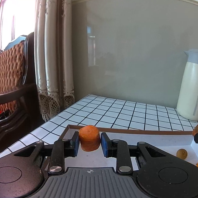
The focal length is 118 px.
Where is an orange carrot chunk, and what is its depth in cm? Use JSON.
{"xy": [89, 138], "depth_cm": 13.5}
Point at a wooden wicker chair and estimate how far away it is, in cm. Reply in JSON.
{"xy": [0, 95], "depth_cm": 41.9}
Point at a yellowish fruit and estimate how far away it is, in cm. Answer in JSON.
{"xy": [181, 153], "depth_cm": 17.6}
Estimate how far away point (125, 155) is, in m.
0.076
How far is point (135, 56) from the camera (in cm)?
46.5
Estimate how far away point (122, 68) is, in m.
0.510
